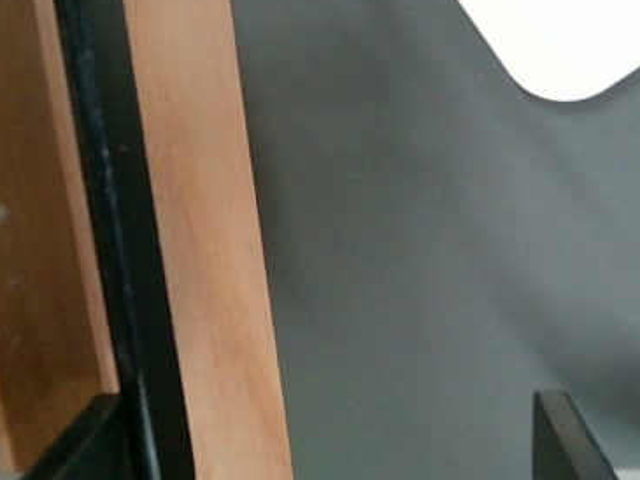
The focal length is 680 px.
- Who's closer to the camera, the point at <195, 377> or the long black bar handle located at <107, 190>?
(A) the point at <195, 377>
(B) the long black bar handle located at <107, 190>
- B
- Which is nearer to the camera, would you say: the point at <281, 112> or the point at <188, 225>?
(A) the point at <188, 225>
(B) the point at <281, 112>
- A
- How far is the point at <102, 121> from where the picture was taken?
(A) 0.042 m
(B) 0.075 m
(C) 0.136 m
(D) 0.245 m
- C
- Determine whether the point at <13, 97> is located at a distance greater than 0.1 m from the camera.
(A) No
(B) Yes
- B
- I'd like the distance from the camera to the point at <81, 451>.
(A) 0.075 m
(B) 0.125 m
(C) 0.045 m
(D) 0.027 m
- B
